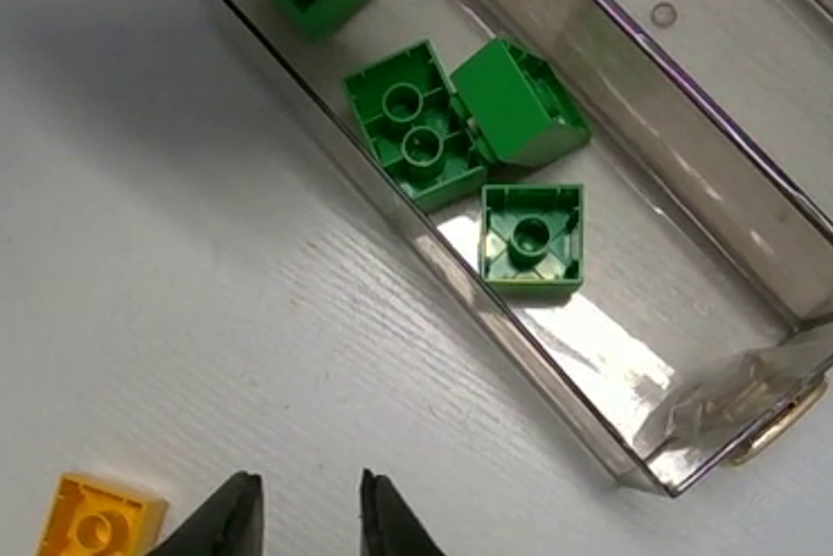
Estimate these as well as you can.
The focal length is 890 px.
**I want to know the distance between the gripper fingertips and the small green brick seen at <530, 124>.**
Distance is 6.3 inches.

